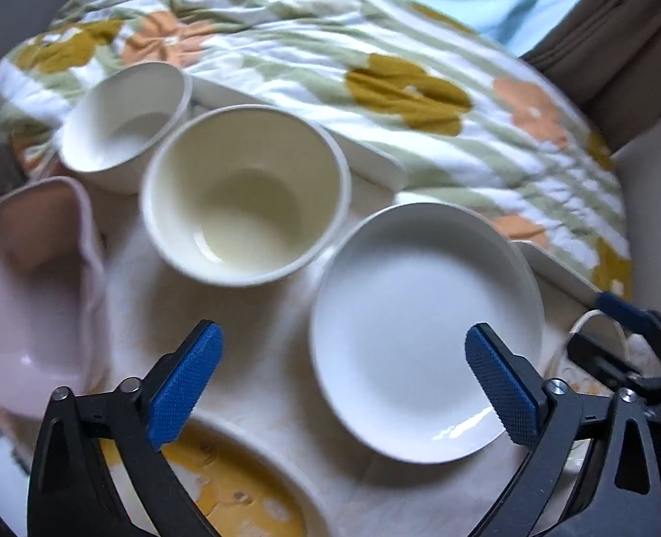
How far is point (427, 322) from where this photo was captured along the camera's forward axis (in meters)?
0.20

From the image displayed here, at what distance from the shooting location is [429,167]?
1.453ft

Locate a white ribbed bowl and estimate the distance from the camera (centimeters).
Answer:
(121,116), 18.5 centimeters

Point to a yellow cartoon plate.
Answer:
(245, 517)

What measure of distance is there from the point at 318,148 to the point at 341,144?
0.138ft

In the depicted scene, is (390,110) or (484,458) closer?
(484,458)

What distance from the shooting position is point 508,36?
0.77 m

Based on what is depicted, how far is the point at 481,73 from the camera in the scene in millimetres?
591

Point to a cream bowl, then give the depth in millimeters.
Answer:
(245, 206), 196 millimeters

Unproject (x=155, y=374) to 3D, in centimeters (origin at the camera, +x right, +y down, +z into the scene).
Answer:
(-5.6, 3.5, 7.8)

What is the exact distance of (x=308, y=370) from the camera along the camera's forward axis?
181 mm

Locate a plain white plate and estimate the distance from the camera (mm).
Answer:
(421, 331), 202 mm

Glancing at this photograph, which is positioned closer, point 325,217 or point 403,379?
point 325,217

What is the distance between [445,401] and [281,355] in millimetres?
123

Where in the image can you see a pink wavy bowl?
(26,293)

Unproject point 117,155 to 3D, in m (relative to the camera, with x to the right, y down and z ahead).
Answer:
(-0.189, -0.093, 0.194)

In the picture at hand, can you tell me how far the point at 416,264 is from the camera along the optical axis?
214 millimetres

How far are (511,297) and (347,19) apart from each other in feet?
2.50

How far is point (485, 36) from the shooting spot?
0.65 meters

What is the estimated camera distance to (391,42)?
1.855 feet

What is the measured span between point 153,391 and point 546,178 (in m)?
0.78

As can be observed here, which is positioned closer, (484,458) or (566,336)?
(484,458)
